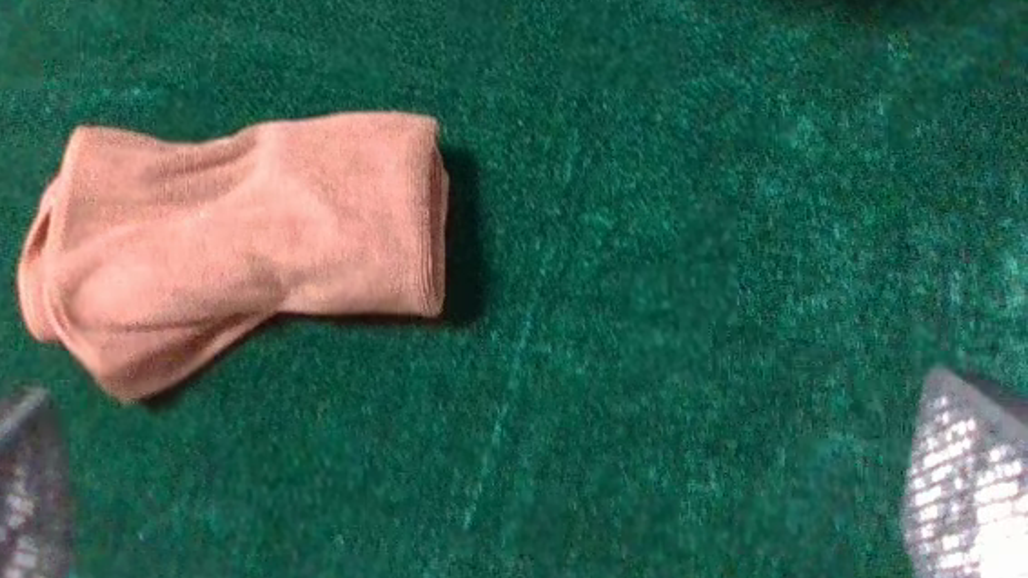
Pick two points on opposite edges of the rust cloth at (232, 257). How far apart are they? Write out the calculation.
Actual size ≈ 17.9 cm
Opposite edges: (19, 270), (446, 246)
Apparent size = √((446 - 19)² + (270 - 246)²) = 428 px
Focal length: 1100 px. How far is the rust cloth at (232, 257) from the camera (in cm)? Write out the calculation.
Distance from the camera = focal length × actual size / apparent size = 1100 × 17.9 / 428 = 46.0 cm
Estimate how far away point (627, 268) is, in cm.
45.5
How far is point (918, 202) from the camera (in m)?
0.449
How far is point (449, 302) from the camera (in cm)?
46.0
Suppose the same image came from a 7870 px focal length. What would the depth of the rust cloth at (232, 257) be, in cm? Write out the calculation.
Distance from the camera = focal length × actual size / apparent size = 7870 × 17.9 / 428 = 329.1 cm
